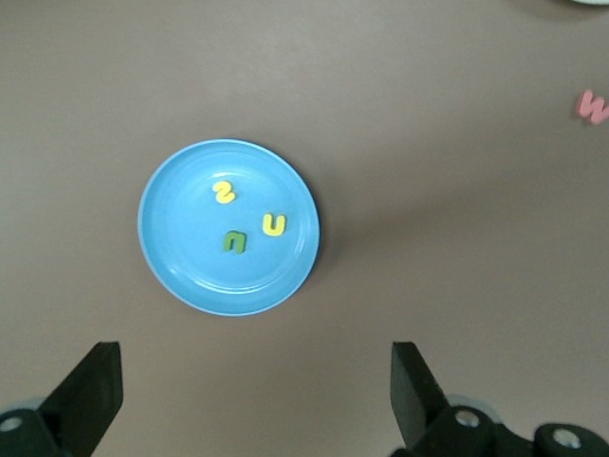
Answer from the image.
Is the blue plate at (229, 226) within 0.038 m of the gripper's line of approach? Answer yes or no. no
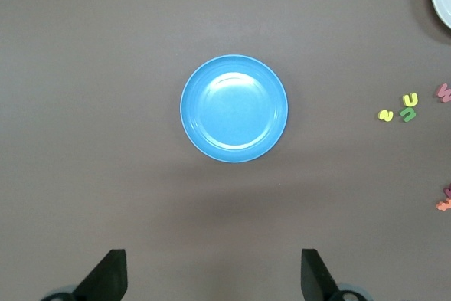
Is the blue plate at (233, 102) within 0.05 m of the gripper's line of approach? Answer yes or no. no
